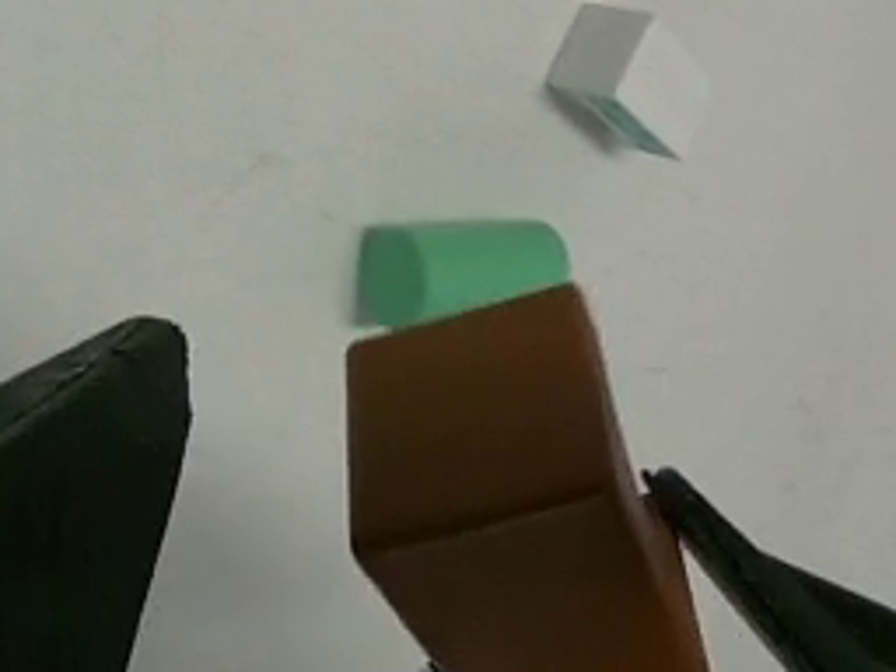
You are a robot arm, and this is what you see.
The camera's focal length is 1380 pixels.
Input: Does the whitish block at (624, 71) measure wider than 8cm across?
A) Yes
B) No
Output: B
Input: Looking at this photo, is the whitish block at (624, 71) or the brown arch block at (509, 537) farther from where the picture was taken?
A) the brown arch block
B) the whitish block
Output: B
Input: From this vantage point, how far off is the mint green block at (432, 271)?
A) 178cm
B) 83cm
C) 39cm
Output: C
Input: Compute the real length of the whitish block at (624, 71).
A) 10cm
B) 5cm
Output: B
